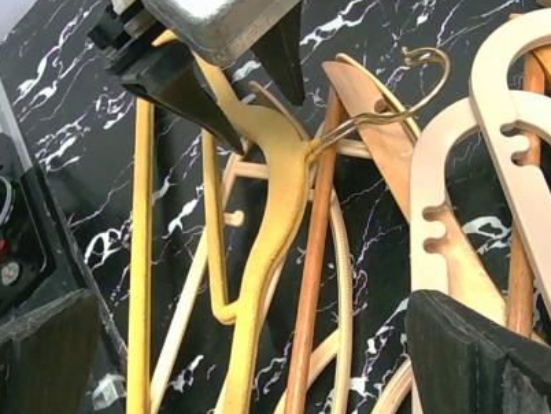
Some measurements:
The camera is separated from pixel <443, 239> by 23.5 cm.
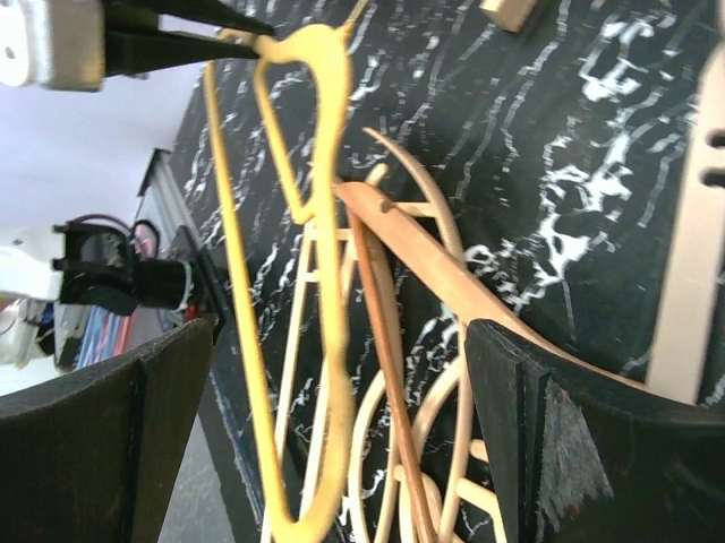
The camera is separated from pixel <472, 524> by 23.8 cm.
